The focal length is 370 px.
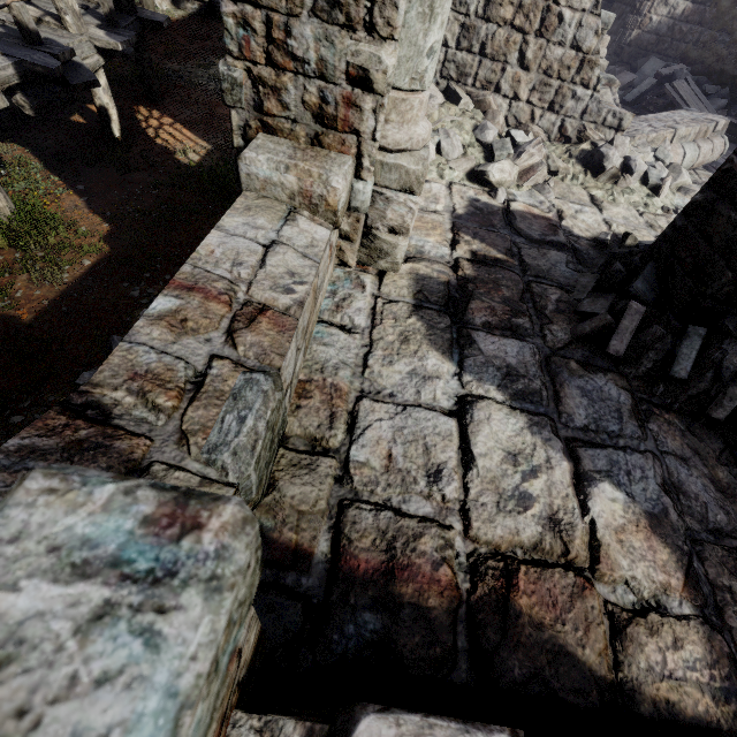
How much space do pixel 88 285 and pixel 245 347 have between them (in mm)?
5671

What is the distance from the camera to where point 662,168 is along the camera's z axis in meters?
7.55

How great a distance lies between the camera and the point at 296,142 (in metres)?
3.25

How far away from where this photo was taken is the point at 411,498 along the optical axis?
8.84 ft

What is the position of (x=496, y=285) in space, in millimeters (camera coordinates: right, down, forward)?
(1601, -1041, 4594)

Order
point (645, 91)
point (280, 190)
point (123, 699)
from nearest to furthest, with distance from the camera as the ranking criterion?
point (123, 699) → point (280, 190) → point (645, 91)

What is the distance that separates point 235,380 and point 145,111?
1216cm

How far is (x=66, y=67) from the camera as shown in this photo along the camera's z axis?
23.3 ft

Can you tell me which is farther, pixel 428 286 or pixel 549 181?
pixel 549 181

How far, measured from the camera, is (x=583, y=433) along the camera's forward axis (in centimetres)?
337

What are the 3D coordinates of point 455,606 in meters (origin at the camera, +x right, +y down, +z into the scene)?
(0.55, 1.49, 2.32)

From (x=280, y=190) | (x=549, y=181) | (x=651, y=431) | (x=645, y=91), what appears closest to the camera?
(x=280, y=190)

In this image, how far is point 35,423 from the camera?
4.68 ft

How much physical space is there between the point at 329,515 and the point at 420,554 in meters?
0.66

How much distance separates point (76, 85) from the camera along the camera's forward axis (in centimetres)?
700

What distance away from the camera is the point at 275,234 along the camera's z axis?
2822 mm

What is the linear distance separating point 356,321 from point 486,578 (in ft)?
8.01

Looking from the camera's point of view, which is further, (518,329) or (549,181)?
(549,181)

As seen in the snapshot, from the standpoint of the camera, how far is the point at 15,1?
623 centimetres

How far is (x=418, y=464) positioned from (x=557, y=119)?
8.21m

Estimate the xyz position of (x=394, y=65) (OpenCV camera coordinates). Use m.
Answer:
(0.20, -2.30, 2.79)

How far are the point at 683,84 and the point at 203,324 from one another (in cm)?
1786
